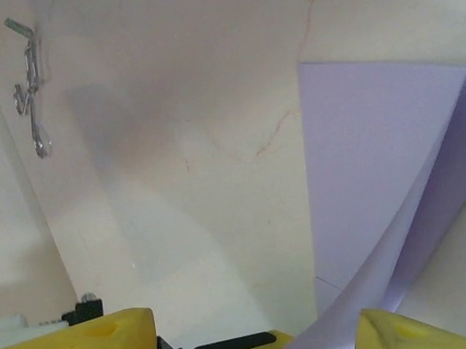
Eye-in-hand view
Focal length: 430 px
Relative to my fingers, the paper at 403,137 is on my right.
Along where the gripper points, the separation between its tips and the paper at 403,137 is 71 millimeters.
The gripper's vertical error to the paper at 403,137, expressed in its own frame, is 17 millimeters up.
